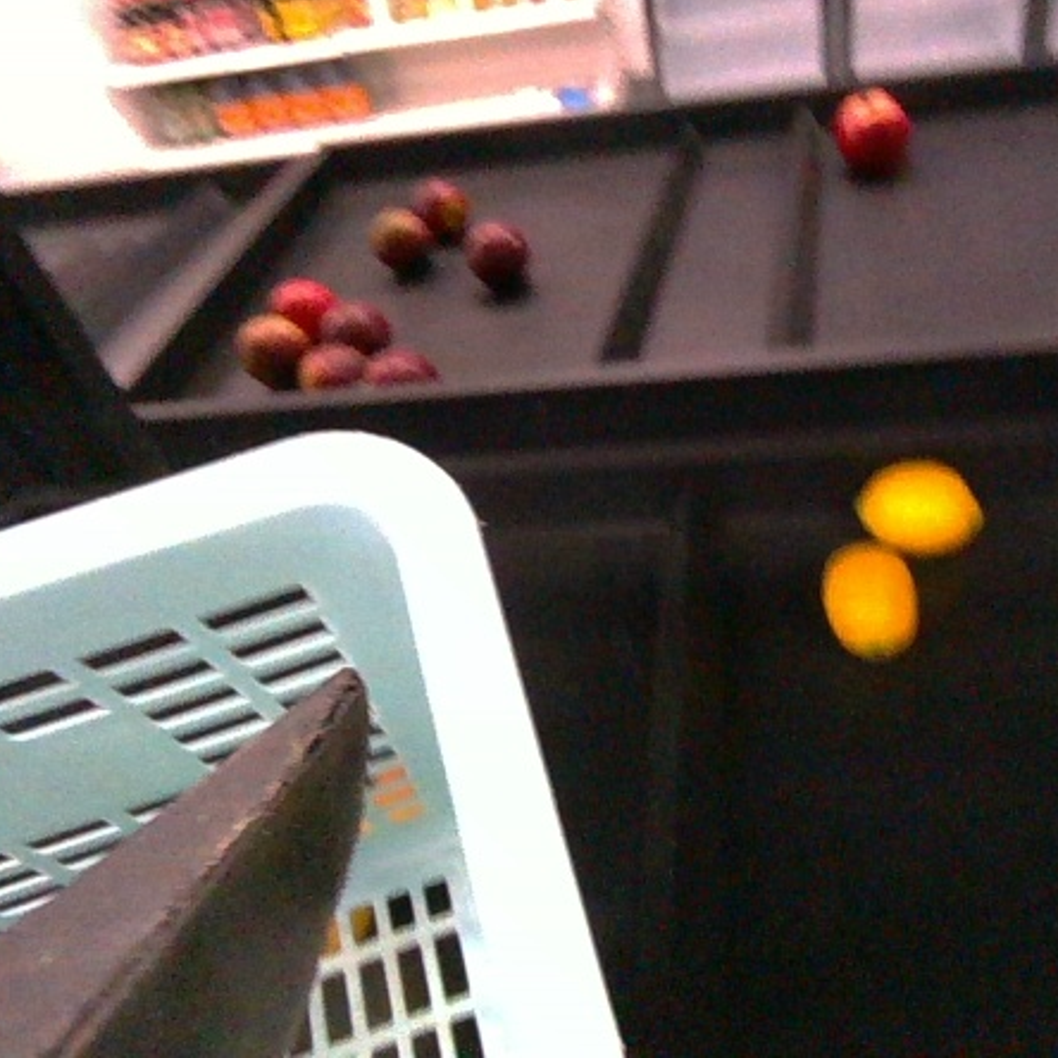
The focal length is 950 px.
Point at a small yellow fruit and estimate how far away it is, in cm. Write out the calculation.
Position in the image: (870, 599)
Endpoints: (823, 600), (916, 600)
Span in pixels = 916 - 823 = 93 px
Actual span ≈ 6.5 cm
Distance from the camera = focal length * actual span / span in pixels = 950 * 6.5 / 93 = 66.4 cm
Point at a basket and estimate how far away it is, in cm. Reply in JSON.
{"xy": [96, 651], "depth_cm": 23.0}
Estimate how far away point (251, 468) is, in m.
0.23
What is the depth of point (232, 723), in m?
0.28
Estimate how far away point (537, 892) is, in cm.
16.1
